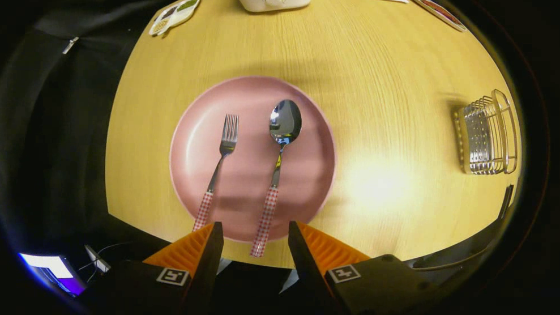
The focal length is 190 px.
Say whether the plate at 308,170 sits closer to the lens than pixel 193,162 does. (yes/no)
Yes
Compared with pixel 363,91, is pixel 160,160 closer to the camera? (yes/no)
No
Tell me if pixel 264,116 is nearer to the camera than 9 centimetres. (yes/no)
No
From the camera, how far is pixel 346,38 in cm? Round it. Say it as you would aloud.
Twenty centimetres
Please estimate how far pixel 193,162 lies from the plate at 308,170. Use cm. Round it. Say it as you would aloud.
Fifteen centimetres
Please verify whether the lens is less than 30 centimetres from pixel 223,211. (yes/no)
Yes
